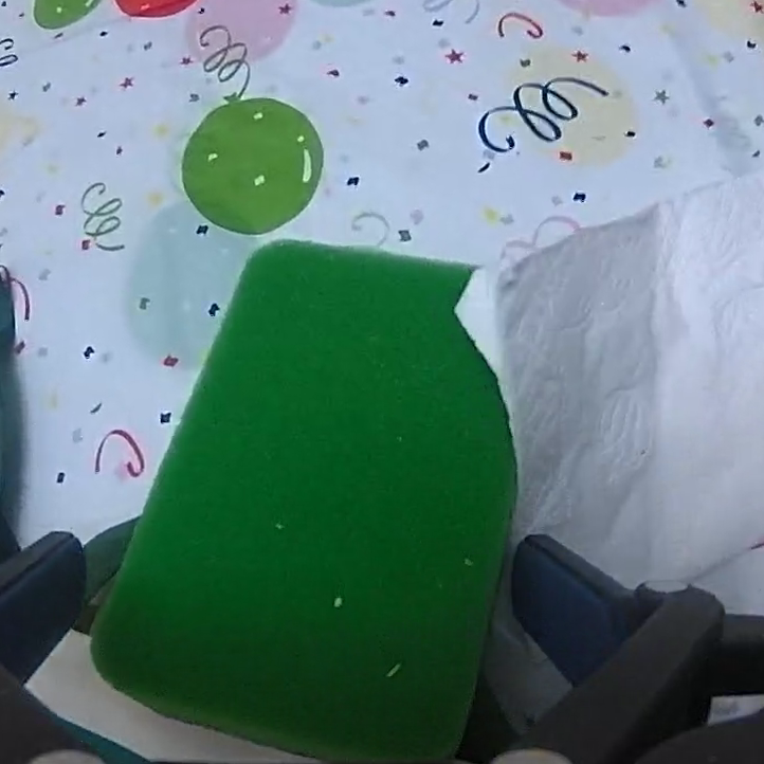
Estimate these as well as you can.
<question>What is the distance between the camera and the white cloth? (in centimeters) Round it. Answer in a sentence.</question>
<answer>Along the camera's viewing axis, the white cloth is 17 centimetres out.</answer>
<question>I'd like to know the width of the green sponge. (in centimeters) Round it. Answer in a sentence.</question>
<answer>Width-wise, the green sponge comes in at 7 centimetres.</answer>
